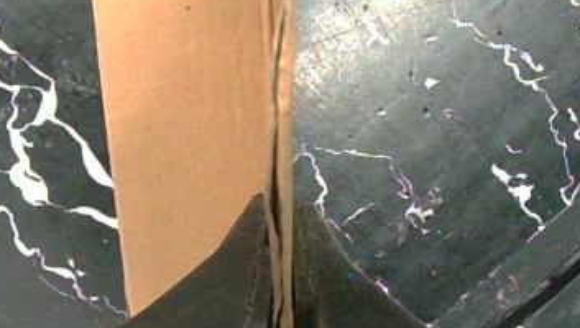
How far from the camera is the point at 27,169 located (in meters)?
0.300

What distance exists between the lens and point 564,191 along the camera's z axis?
1.127 feet

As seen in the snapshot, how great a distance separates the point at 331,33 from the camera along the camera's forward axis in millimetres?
302

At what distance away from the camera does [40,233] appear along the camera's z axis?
31.0cm

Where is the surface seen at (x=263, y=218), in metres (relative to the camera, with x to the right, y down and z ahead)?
(-0.005, 0.010, 0.128)

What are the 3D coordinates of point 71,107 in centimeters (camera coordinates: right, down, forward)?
(-9.1, -2.4, 29.5)

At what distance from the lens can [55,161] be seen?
0.988ft

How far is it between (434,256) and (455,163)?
0.048m

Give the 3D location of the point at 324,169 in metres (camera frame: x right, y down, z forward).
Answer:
(0.016, 0.002, 0.321)

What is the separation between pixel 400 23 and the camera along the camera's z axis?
1.000 ft

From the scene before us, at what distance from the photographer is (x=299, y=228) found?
0.122 meters

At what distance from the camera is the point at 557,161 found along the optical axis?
338 millimetres

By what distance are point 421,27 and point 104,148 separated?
0.146 m

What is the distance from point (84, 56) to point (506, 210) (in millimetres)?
206

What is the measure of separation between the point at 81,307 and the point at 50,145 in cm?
7.7

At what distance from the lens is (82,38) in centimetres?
28.7

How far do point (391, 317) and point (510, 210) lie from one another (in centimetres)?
27.3
